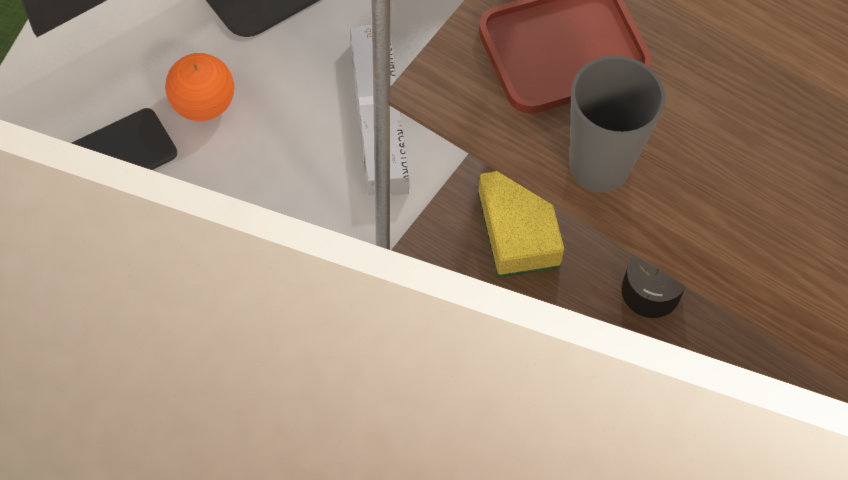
Give me the range from the camera to the cup at (612, 107). 1123 millimeters.
Which one is less deep in the scene, the tray at (554, 45) or the sponge at (519, 227)? The tray.
please estimate depth for the surface at (231, 327) 1039 millimeters.
I want to know how far the surface at (746, 330) is from the camera. 1423 millimeters.
Does the surface at (799, 147) fall at a range of less than 900 millimeters from the camera? No.
Depth check: is the surface at (0, 297) in front of the surface at (513, 189) from the camera's point of view? Yes.
